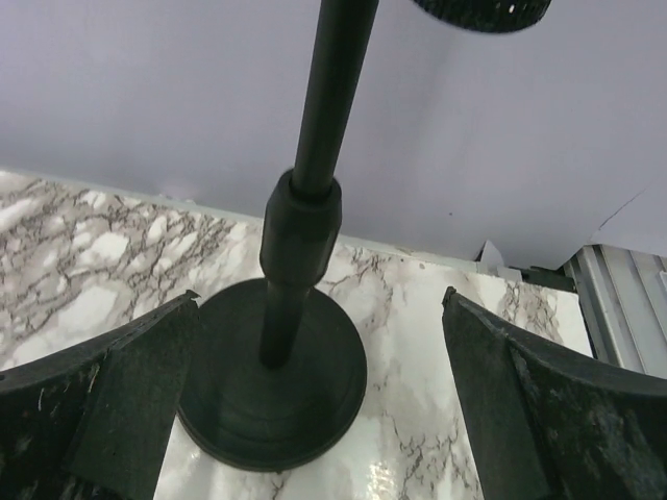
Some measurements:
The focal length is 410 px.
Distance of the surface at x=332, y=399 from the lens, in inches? 9 inches.
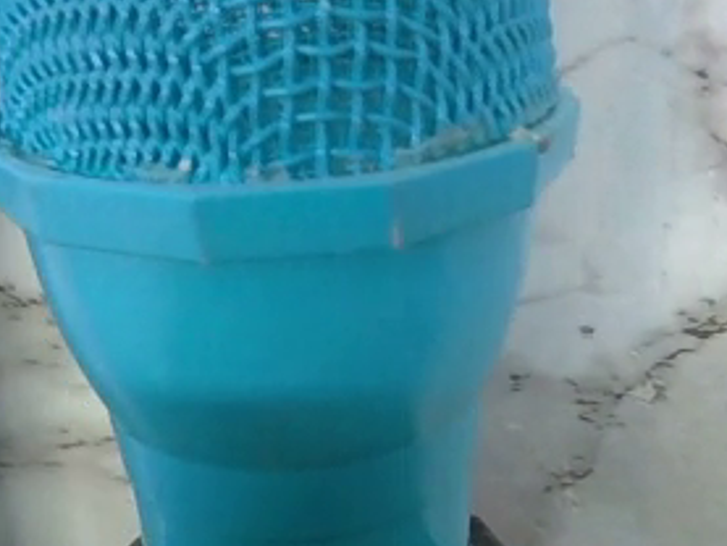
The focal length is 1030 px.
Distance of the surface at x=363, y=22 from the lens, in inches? 3 inches.
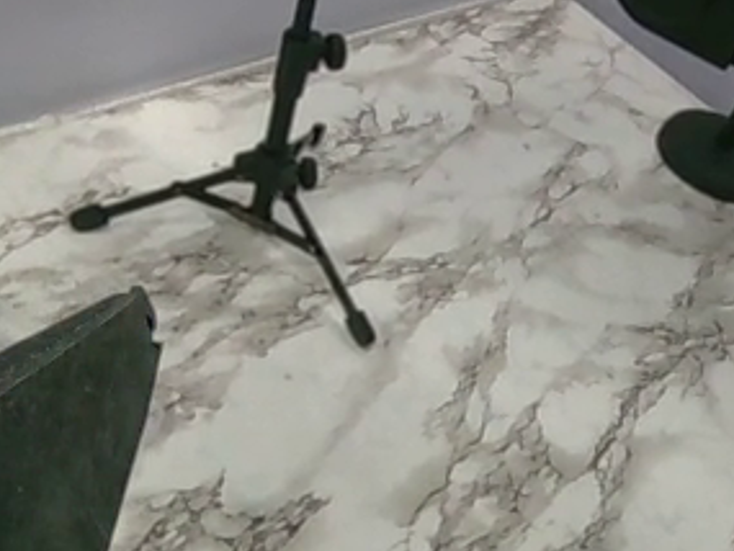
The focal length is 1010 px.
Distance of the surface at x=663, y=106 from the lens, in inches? 35 inches.
